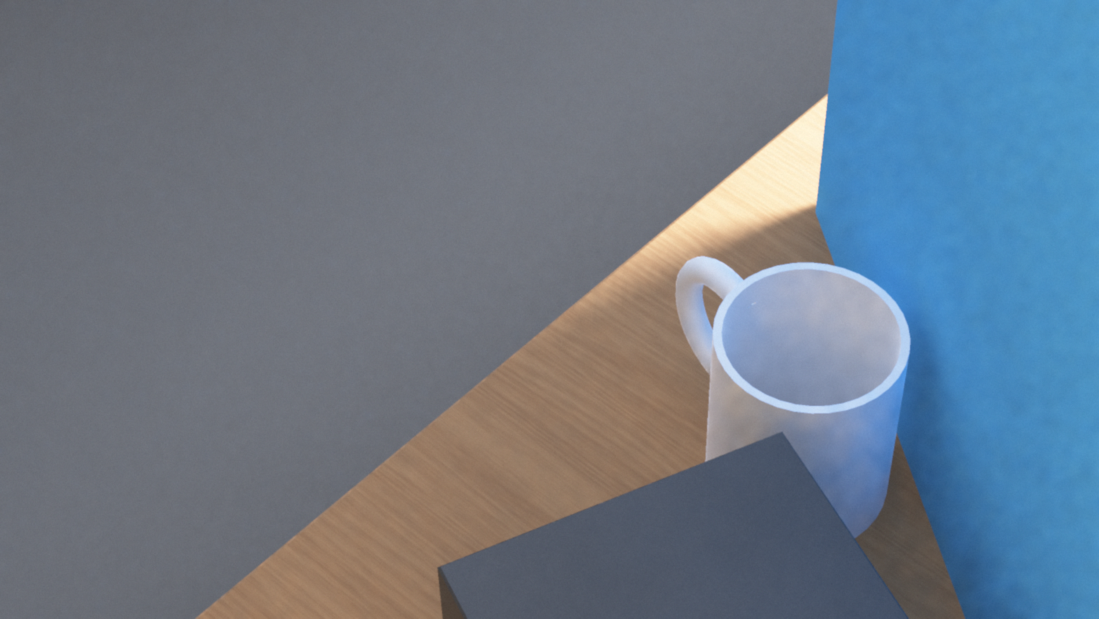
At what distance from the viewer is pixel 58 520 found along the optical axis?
1.568m

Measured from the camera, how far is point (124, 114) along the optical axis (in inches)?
72.28

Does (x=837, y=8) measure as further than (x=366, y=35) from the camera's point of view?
No

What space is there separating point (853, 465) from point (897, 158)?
10.7cm

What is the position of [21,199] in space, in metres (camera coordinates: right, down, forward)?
(-0.425, -0.088, 1.774)

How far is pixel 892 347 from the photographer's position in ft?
2.491

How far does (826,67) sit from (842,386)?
3.556 ft

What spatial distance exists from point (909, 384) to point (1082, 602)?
163mm

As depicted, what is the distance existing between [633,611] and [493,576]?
0.044m

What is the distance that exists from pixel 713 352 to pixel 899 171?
9.1 cm

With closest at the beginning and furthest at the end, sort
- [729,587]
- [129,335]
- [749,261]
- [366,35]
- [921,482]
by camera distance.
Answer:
[729,587]
[921,482]
[749,261]
[129,335]
[366,35]

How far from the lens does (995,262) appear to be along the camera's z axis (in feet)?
2.195

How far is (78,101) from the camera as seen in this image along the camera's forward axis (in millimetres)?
1847

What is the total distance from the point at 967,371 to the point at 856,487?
0.224 ft

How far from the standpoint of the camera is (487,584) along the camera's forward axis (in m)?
0.670

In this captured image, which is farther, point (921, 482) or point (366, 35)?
point (366, 35)

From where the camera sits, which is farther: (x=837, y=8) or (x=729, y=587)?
(x=837, y=8)

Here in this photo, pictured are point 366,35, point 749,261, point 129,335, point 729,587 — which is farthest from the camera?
point 366,35

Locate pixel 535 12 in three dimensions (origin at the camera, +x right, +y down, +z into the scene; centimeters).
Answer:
(-1.2, -25.7, 190.8)

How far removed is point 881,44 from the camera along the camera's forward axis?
0.756 metres

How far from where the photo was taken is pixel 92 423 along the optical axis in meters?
1.624

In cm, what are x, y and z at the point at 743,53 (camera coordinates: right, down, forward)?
(16.4, -21.7, 186.9)

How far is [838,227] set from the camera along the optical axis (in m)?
0.856
